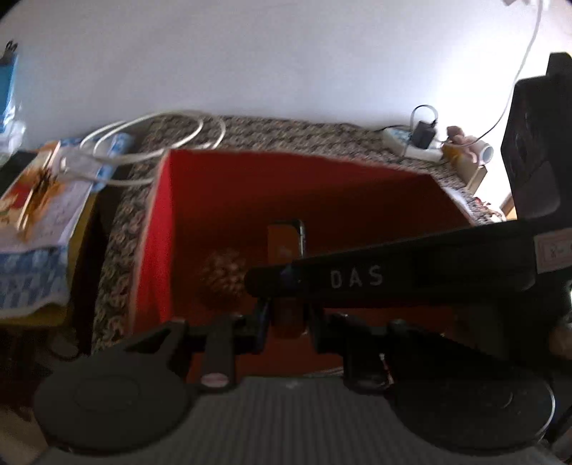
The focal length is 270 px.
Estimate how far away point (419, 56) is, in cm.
53.0
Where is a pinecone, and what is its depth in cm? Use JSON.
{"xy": [223, 272], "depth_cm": 22.0}
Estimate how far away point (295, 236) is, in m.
0.144
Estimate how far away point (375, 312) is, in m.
0.280
